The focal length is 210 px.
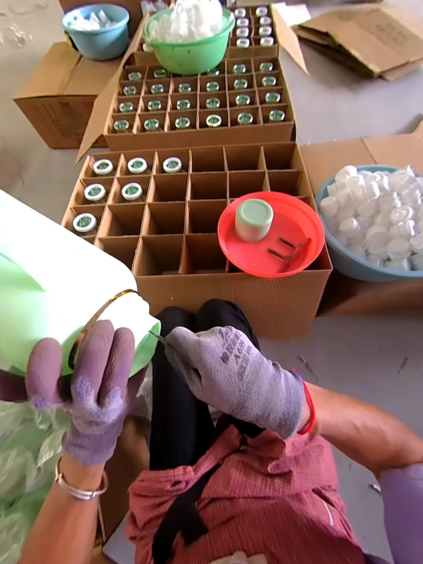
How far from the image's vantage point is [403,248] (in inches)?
21.54

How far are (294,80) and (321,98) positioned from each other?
27.0 cm

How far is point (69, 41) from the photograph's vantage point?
1.301 metres

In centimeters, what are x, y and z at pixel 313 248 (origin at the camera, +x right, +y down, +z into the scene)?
(23.6, -7.7, 48.6)

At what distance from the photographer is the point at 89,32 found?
1.172 metres

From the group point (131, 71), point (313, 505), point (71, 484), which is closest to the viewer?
point (71, 484)

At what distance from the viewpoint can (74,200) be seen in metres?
0.625

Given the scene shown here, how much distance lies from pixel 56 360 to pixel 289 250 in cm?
46.8

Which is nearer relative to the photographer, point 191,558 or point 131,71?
point 191,558

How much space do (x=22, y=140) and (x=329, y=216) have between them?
2.077 m

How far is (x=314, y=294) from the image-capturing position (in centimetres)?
53.4

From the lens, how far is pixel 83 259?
205 mm

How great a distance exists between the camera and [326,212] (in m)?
0.591

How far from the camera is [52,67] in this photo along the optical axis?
127.4 centimetres

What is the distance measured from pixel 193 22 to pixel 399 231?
105.3 centimetres

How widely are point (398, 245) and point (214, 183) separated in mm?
545

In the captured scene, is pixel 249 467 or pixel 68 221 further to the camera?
pixel 68 221

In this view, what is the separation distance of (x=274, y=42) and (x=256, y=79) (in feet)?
1.292

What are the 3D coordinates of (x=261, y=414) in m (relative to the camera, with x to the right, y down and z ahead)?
(0.044, 0.117, 0.184)

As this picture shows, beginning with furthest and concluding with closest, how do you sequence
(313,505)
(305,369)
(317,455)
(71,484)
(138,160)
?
1. (305,369)
2. (138,160)
3. (317,455)
4. (313,505)
5. (71,484)

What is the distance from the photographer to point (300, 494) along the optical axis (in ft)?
1.138

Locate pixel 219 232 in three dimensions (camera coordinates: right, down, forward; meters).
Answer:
(0.018, -0.115, 0.488)

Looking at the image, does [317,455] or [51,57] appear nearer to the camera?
[317,455]
